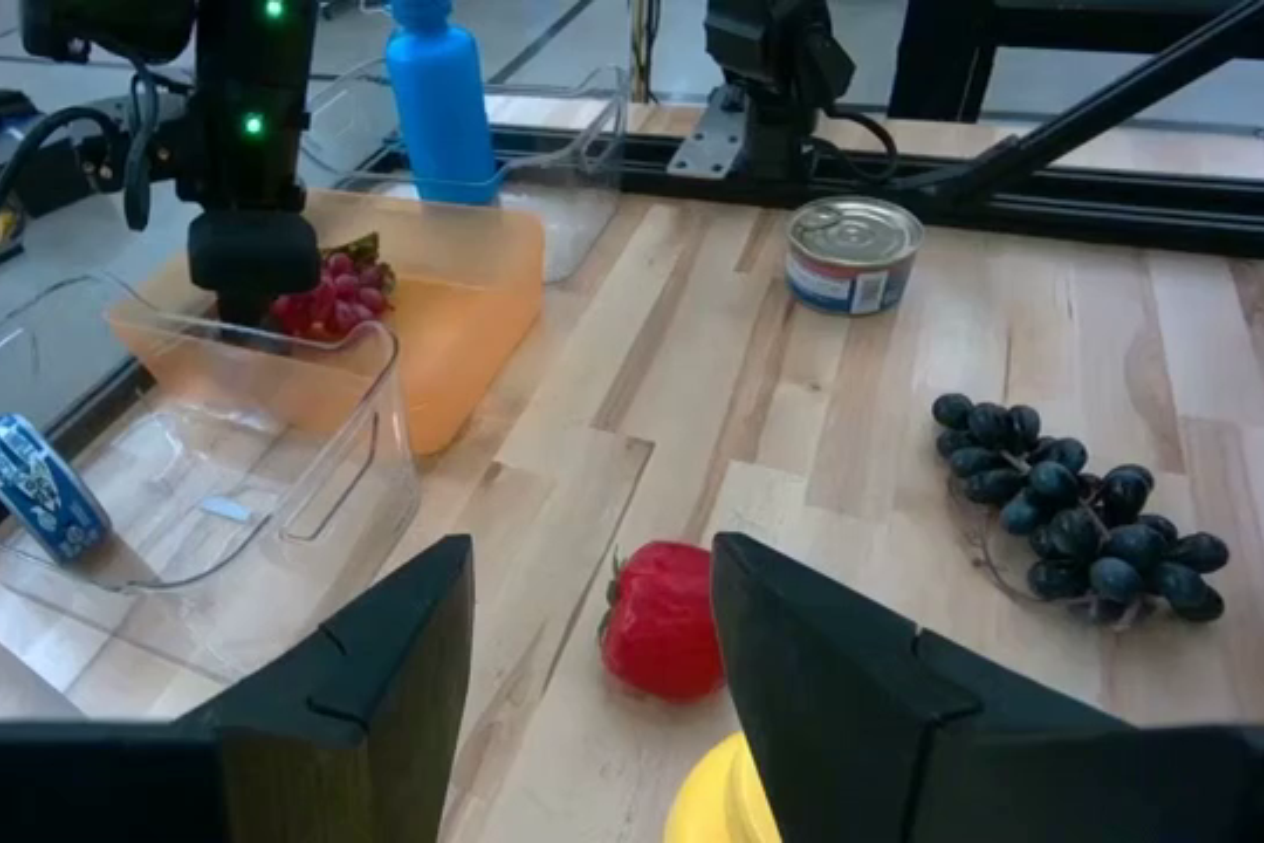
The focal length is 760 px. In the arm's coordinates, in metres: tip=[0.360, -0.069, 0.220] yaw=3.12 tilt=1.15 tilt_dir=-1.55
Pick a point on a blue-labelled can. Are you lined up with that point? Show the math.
Blue-labelled can: pixel (40, 490)
Where the gripper would land, going straight down: below the picture
Offset right in the picture ≈ -0.278 m
Offset up in the picture ≈ 0.186 m
Picture right, in the arm's axes = (cos(yaw), sin(yaw)) = (cos(3.12), sin(3.12)) = (-1.000, 0.022)
Picture up, in the arm's axes = (-sin(yaw), cos(yaw)) = (-0.022, -1.000)
Move = offset right × picture right + offset up × picture up = -0.278 × (-1.000, 0.022) + 0.186 × (-0.022, -1.000) = (0.274, -0.192) m
New position = tip + move = (0.360, -0.069) + (0.274, -0.192) = (0.634, -0.261) m
Length of the move = √(0.274² + (-0.192)²) = 0.335 m
Lined up (within 0.02 m)? 0.335 ≥ 0.02, so no
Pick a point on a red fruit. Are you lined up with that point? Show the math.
Red fruit: pixel (658, 645)
Where the gripper would land, going straight down: below the picture
Offset right in the picture ≈ 0.023 m
Offset up in the picture ≈ 0.093 m
Picture right, in the arm's axes = (cos(yaw), sin(yaw)) = (cos(3.12), sin(3.12)) = (-1.000, 0.022)
Picture up, in the arm's axes = (-sin(yaw), cos(yaw)) = (-0.022, -1.000)
Move = offset right × picture right + offset up × picture up = 0.023 × (-1.000, 0.022) + 0.093 × (-0.022, -1.000) = (-0.025, -0.092) m
New position = tip + move = (0.360, -0.069) + (-0.025, -0.092) = (0.335, -0.161) m
Length of the move = √((-0.025)² + (-0.092)²) = 0.095 m
Lined up (within 0.02 m)? 0.095 ≥ 0.02, so no
